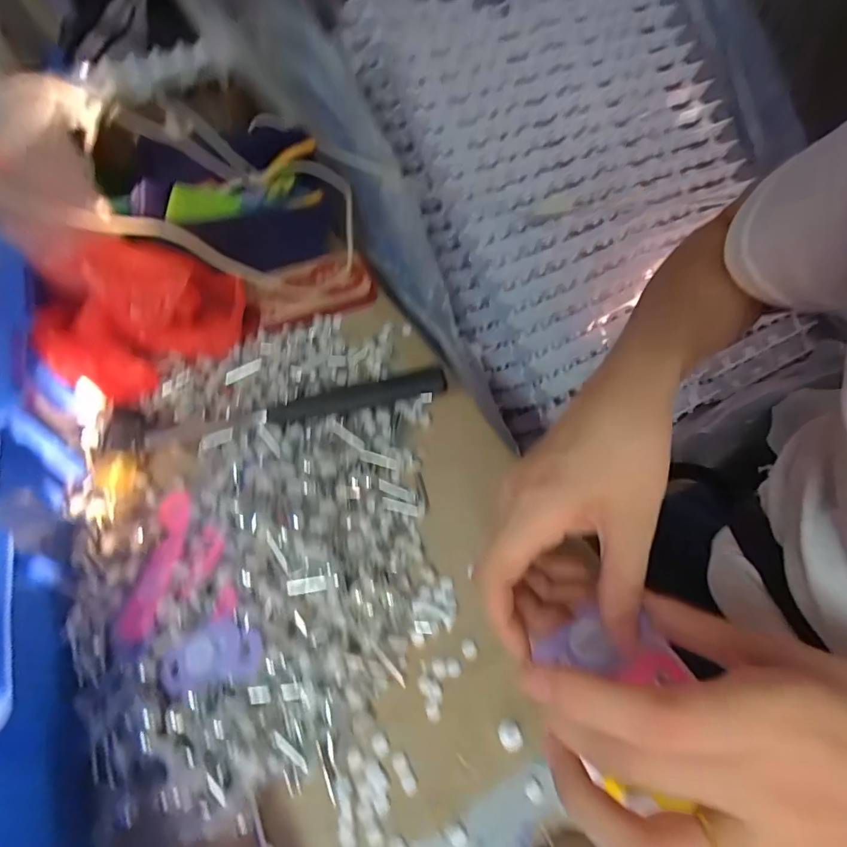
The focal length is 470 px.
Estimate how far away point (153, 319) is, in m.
0.325
